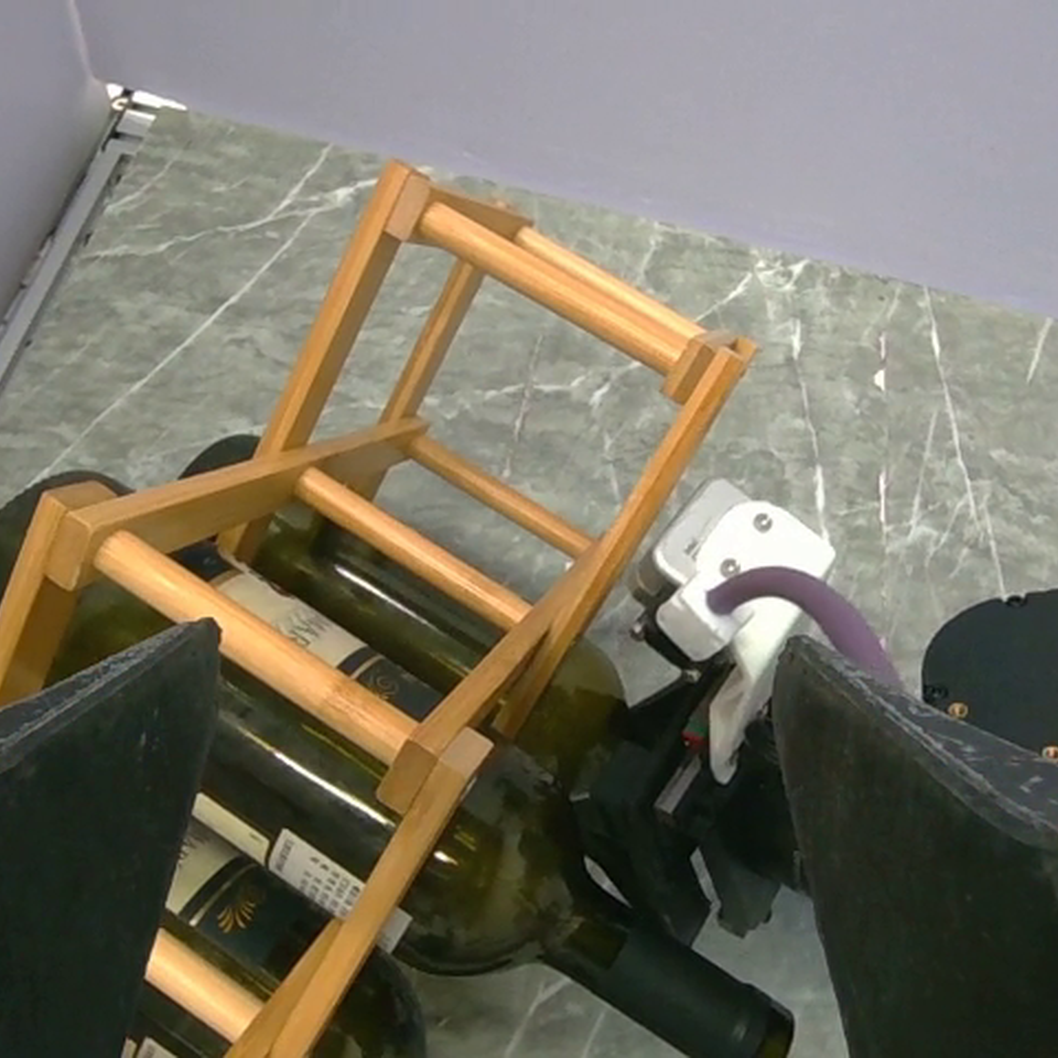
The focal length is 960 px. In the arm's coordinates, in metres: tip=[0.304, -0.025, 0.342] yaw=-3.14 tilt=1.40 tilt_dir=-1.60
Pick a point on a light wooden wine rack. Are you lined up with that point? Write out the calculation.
Light wooden wine rack: at (104, 534)
Spot straight below the gripper: (443, 787)
Gap right in the picture ≈ -0.090 m
Gap up in the picture ≈ 0.058 m
Picture right, in the arm's axes = (cos(yaw), sin(yaw)) = (cos(-3.14), sin(-3.14)) = (-1.000, -0.002)
Picture up, in the arm's axes = (-sin(yaw), cos(yaw)) = (0.002, -1.000)
Move = gap right × picture right + gap up × picture up = -0.090 × (-1.000, -0.002) + 0.058 × (0.002, -1.000) = (0.090, -0.058) m
Target = tip + move = (0.304, -0.025) + (0.090, -0.058) = (0.394, -0.083) m
Length of the move = √(0.090² + (-0.058)²) = 0.107 m
Lined up (within 0.02 m)? 0.107 ≥ 0.02, so no
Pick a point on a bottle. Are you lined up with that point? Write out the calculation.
Bottle: at (505, 904)
Spot straight below the gripper: (443, 787)
Gap right in the picture ≈ 0.026 m
Gap up in the picture ≈ -0.016 m
Picture right, in the arm's axes = (cos(yaw), sin(yaw)) = (cos(-3.14), sin(-3.14)) = (-1.000, -0.002)
Picture up, in the arm's axes = (-sin(yaw), cos(yaw)) = (0.002, -1.000)
Move = gap right × picture right + gap up × picture up = 0.026 × (-1.000, -0.002) + (-0.016) × (0.002, -1.000) = (-0.026, 0.016) m
Target = tip + move = (0.304, -0.025) + (-0.026, 0.016) = (0.278, -0.009) m
Length of the move = √((-0.026)² + 0.016²) = 0.031 m
Lined up (within 0.02 m)? 0.031 ≥ 0.02, so no
